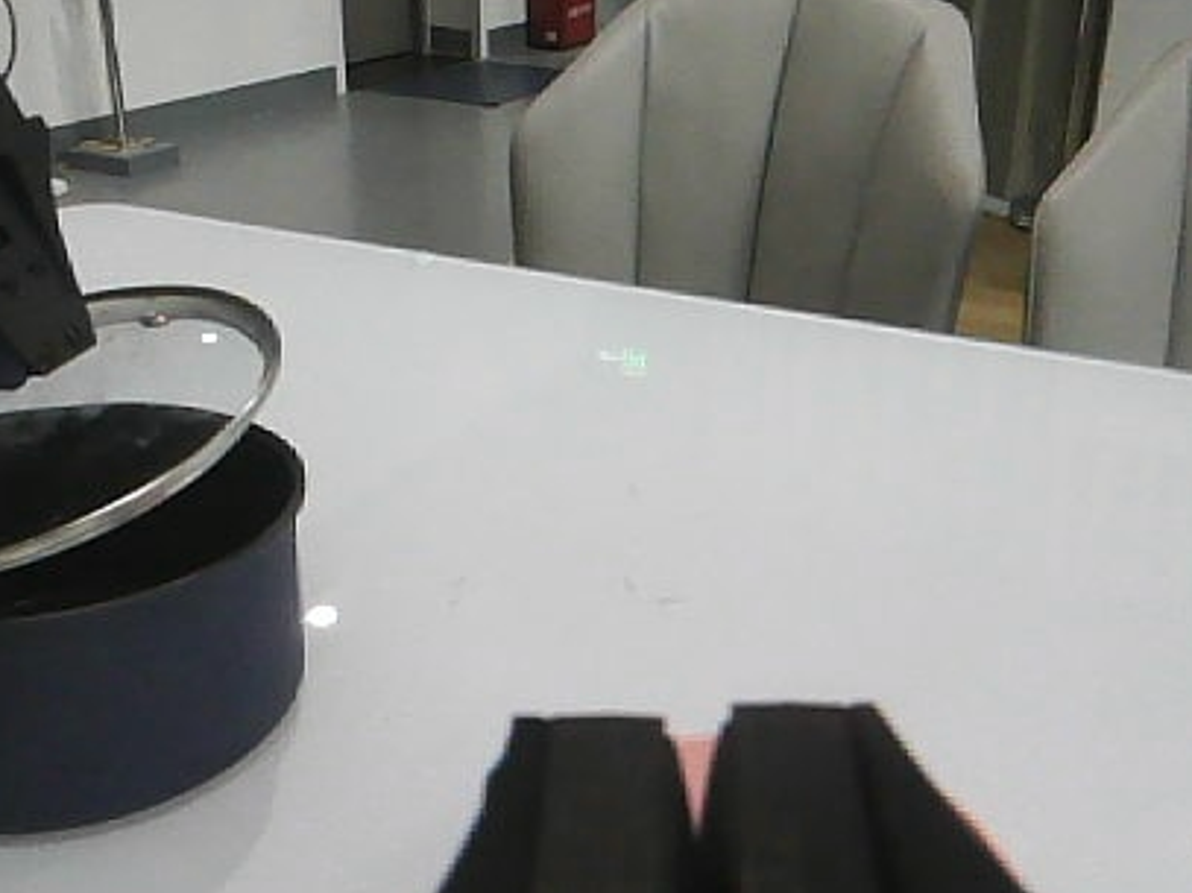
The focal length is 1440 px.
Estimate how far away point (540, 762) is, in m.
0.14
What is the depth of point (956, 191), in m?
1.29
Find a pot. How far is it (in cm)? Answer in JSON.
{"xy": [10, 677], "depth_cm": 43.6}
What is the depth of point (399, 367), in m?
0.86
